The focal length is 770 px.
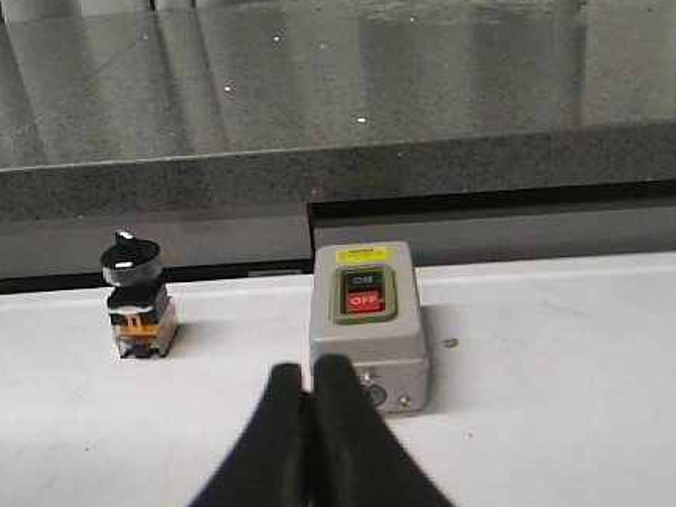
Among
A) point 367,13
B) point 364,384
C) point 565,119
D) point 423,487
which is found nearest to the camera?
point 423,487

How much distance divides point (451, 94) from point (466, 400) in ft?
0.824

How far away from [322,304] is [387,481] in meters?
0.327

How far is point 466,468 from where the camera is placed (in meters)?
0.365

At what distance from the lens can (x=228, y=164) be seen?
49.2 centimetres

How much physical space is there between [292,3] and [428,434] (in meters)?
0.744

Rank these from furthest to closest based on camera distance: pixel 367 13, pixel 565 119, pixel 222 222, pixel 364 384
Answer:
pixel 367 13
pixel 222 222
pixel 565 119
pixel 364 384

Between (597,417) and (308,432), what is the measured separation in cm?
32.9

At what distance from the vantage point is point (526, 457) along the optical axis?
0.367 m

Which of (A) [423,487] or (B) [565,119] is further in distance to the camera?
(B) [565,119]

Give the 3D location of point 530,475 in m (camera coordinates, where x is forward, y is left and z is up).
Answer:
(0.359, -0.086, -0.099)

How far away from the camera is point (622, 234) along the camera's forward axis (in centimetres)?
52.3

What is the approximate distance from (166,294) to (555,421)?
0.751ft

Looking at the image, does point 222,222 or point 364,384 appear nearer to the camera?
point 364,384

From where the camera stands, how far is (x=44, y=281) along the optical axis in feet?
1.817

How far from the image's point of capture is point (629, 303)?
0.473m

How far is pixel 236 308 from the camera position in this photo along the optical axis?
0.505 metres

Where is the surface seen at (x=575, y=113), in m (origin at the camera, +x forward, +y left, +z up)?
(0.504, -0.154, 0.092)

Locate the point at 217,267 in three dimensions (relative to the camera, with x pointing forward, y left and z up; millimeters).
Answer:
(546, 86, -10)

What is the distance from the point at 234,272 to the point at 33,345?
141 millimetres

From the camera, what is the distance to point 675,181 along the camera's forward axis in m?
0.505

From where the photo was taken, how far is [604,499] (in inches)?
13.48
